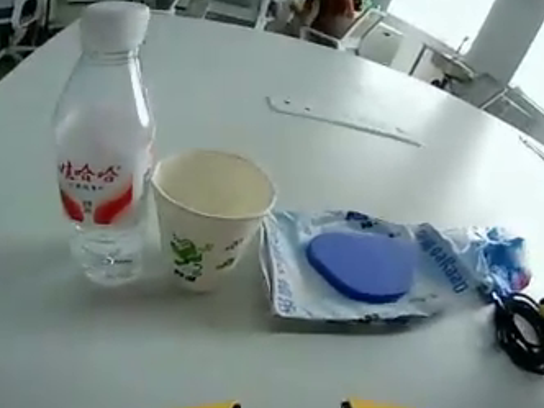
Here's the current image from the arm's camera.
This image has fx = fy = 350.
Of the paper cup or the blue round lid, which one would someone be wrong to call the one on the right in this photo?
The paper cup.
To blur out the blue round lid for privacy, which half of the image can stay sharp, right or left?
Left.
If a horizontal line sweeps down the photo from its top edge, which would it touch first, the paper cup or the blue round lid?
The paper cup.
